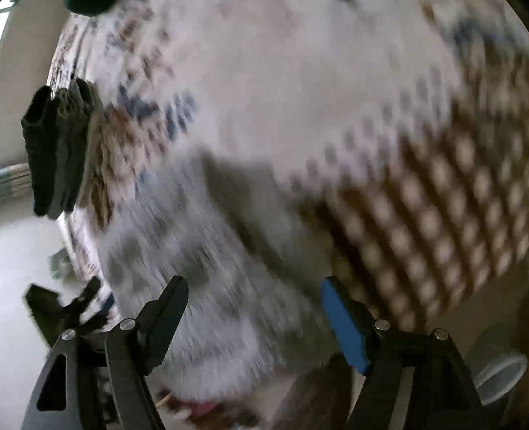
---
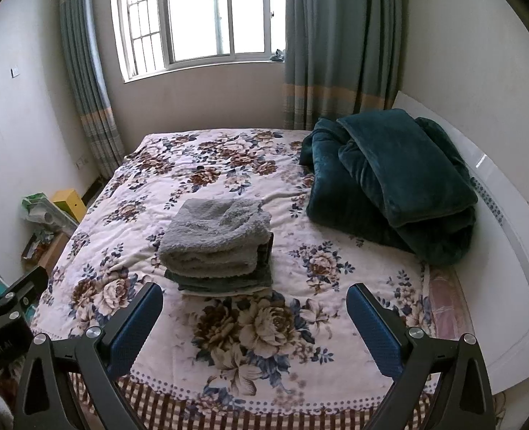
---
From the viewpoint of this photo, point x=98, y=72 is 1222 millimeters away.
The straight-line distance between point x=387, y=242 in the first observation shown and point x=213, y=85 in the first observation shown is 239 millimeters.
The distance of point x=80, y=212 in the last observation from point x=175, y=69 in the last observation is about 1476 millimeters.
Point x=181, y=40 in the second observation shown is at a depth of 1378 millimeters.
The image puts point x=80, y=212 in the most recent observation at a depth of 1422 millimeters.
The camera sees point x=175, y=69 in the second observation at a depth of 1459 millimeters.
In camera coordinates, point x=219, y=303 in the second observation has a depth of 670 millimeters.
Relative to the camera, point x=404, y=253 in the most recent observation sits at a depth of 796 millimeters.
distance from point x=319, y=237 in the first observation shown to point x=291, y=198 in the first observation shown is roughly 45 millimeters
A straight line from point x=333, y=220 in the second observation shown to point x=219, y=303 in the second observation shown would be 537 millimeters long.
